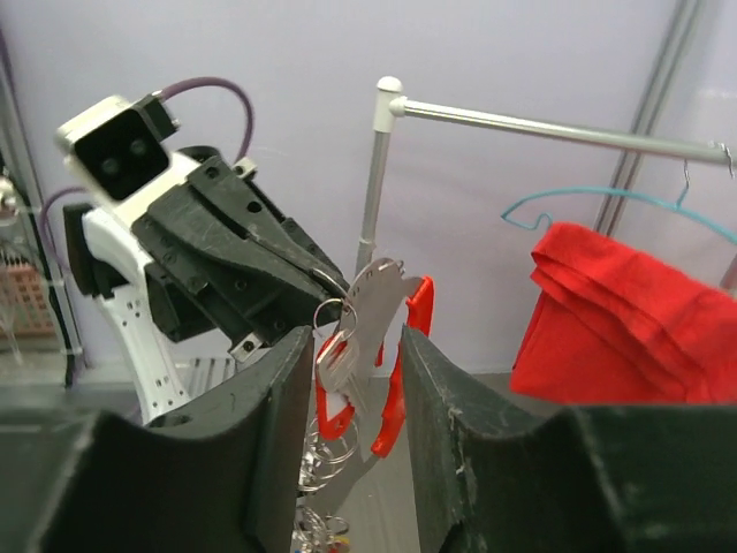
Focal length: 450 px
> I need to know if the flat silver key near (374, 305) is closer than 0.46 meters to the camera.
Yes
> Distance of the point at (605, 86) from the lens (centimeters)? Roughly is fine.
I'd estimate 77 centimeters.
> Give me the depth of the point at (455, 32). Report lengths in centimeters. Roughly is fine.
It's 70 centimeters away.
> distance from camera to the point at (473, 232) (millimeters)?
About 871 millimeters.
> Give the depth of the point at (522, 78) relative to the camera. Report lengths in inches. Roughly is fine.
The point at (522, 78) sits about 29 inches away.
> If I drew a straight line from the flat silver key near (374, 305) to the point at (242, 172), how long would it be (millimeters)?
~126 millimeters
